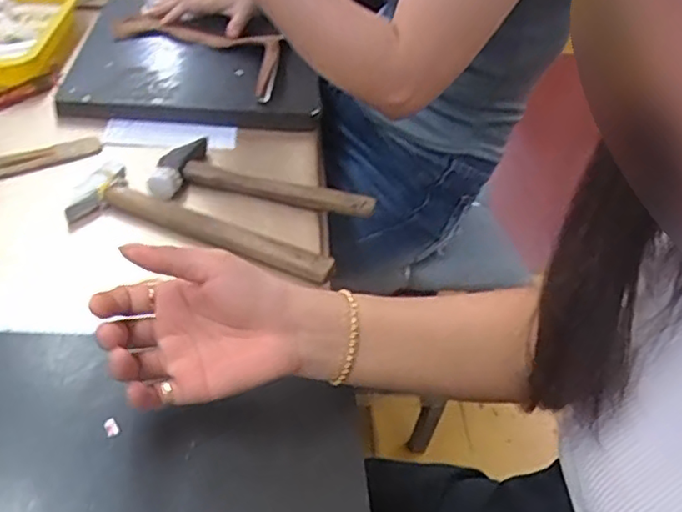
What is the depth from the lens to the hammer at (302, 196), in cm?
61.6
